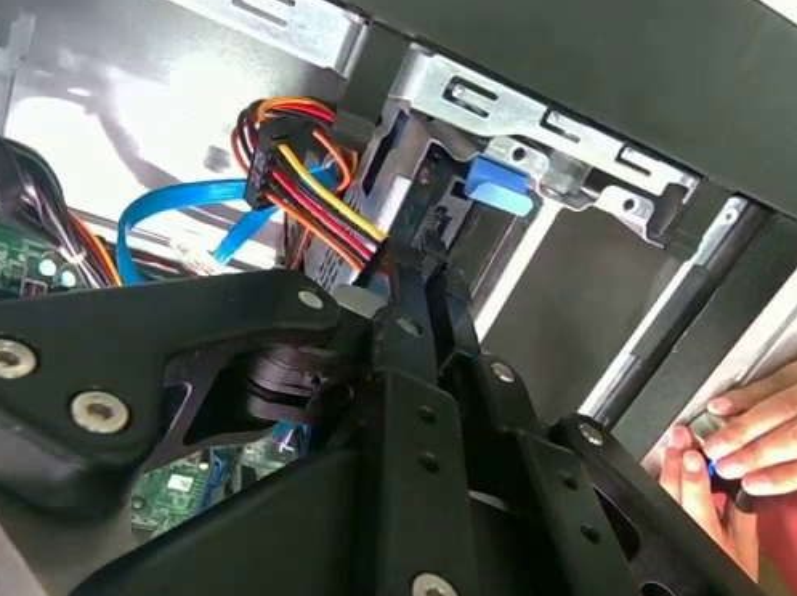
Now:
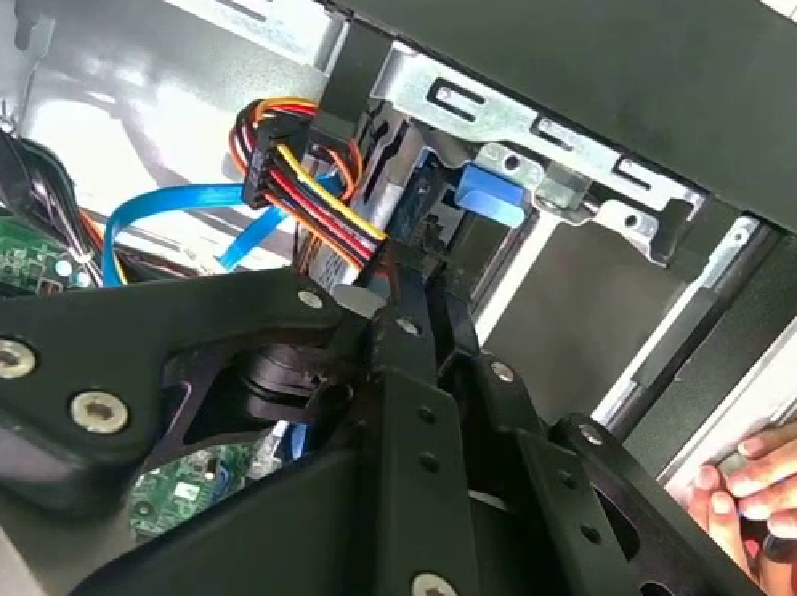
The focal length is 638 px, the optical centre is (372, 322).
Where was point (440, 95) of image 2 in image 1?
[455, 93]
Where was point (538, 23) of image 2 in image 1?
[549, 22]
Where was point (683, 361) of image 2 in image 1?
[680, 334]
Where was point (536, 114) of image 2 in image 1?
[545, 108]
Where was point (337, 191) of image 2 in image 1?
[332, 183]
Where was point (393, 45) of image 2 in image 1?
[411, 46]
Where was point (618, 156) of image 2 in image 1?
[621, 145]
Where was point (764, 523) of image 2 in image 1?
[738, 481]
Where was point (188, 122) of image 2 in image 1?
[168, 115]
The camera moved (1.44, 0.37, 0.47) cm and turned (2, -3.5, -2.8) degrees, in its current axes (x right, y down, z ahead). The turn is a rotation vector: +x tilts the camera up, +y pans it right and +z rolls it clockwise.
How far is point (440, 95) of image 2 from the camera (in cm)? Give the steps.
Match in image 1: (455, 93)
Lens distortion: small
Without the rotation = (455, 93) rotated by (-2, 3.5, 2.8) degrees = (504, 121)
Shift in x = 504 - 440 = 64 px
Pixels from centre = 504 - 372 = 132 px
Depth = (focal length · move right - pixels from centre · move ahead) / shift = (638 · 1.44 - 132 · 0.47) / 64 = (918.72 - 62.04) / 64 = 856.68 / 64 = 13.4 cm
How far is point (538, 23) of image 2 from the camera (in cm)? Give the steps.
Match in image 1: (549, 22)
Lens distortion: small
Without the rotation = (549, 22) rotated by (-2, 3.5, 2.8) degrees = (603, 53)
Shift in x = 603 - 538 = 65 px
Pixels from centre = 603 - 372 = 231 px
Depth = (focal length · move right - pixels from centre · move ahead) / shift = (638 · 1.44 - 231 · 0.47) / 65 = (918.72 - 108.57) / 65 = 810.15 / 65 = 12.5 cm
